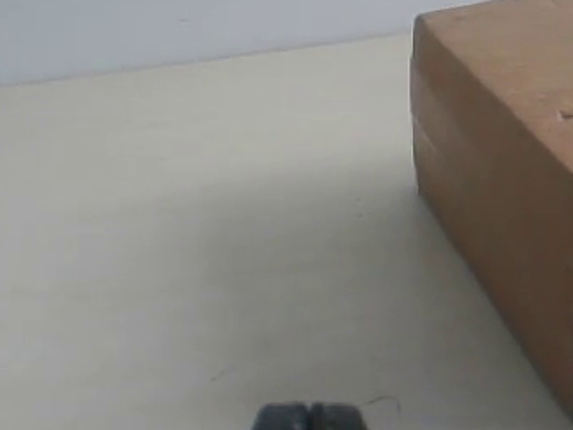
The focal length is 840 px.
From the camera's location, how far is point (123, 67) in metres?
0.669

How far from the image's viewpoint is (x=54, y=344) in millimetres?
403

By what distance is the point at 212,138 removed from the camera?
56.2cm

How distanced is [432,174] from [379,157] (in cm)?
7.6

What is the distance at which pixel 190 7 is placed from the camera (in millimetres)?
647

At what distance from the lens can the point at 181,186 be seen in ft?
1.685

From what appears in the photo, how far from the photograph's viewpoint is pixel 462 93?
1.246 feet

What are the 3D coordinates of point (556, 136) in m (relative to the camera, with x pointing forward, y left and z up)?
(0.312, -0.100, 0.029)

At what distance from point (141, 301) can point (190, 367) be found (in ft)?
0.189

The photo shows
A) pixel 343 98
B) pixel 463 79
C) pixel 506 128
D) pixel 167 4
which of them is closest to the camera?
pixel 506 128

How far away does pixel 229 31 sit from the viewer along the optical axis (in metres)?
0.663

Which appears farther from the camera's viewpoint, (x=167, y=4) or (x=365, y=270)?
(x=167, y=4)

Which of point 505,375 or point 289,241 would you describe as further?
point 289,241

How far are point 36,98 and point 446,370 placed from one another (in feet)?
1.344

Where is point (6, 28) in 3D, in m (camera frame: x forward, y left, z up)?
(0.641, 0.207, 0.138)

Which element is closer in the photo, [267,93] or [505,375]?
[505,375]

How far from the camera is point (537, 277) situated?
1.090 ft

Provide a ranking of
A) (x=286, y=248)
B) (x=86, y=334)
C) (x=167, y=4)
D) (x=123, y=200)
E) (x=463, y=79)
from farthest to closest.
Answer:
(x=167, y=4) > (x=123, y=200) > (x=286, y=248) > (x=86, y=334) > (x=463, y=79)

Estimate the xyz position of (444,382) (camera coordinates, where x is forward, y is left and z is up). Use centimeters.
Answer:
(35.6, -6.7, -7.1)

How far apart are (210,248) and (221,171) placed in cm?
8.2

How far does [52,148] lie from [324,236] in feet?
0.716

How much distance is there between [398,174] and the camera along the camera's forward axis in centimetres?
49.9

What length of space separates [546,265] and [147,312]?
0.195 meters
